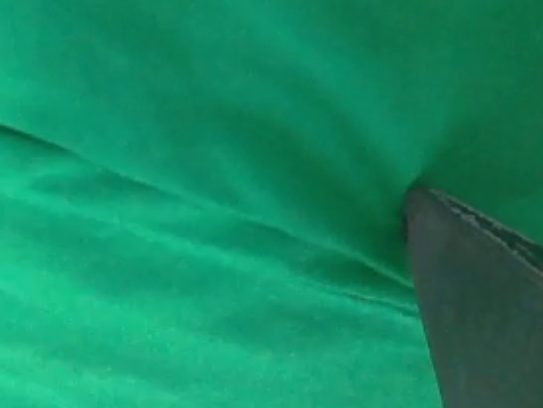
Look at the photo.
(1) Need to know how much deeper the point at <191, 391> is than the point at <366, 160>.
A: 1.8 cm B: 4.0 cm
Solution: B
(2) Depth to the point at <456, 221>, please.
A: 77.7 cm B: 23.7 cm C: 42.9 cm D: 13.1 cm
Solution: D
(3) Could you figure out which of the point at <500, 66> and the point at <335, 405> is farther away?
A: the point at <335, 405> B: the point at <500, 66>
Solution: A
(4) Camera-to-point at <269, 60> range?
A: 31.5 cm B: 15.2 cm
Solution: B
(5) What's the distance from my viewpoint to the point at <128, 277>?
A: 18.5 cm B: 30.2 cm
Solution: A
